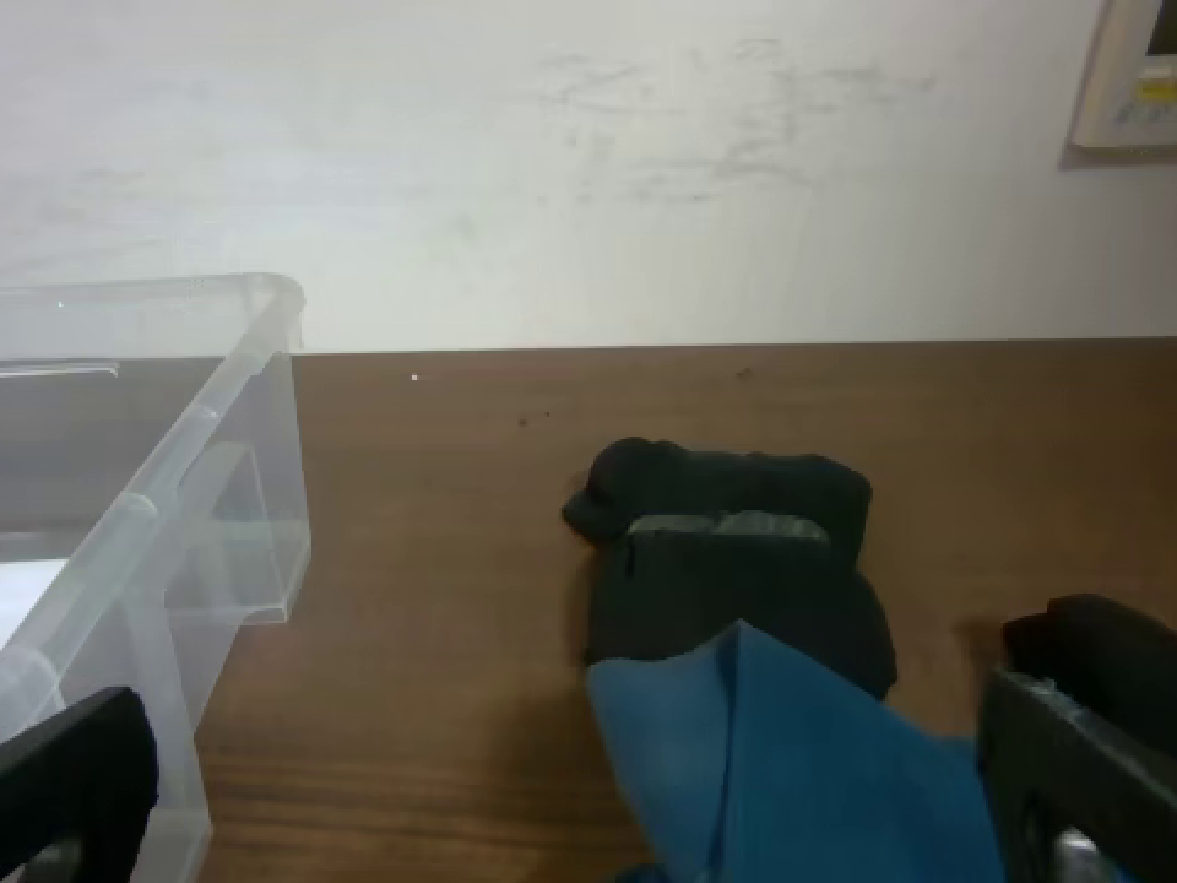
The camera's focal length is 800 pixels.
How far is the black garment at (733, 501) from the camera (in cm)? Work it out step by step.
True size ≈ 13.6 cm
Endpoints: (587, 487), (865, 514)
Size in the image = √((865 − 587)² + (514 − 487)²) = 279 px
Distance = focal length × true size ÷ size in the image = 800 × 13.6 ÷ 279 = 39.0 cm
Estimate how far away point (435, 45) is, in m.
0.520
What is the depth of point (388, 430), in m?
0.522
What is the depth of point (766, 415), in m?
0.519
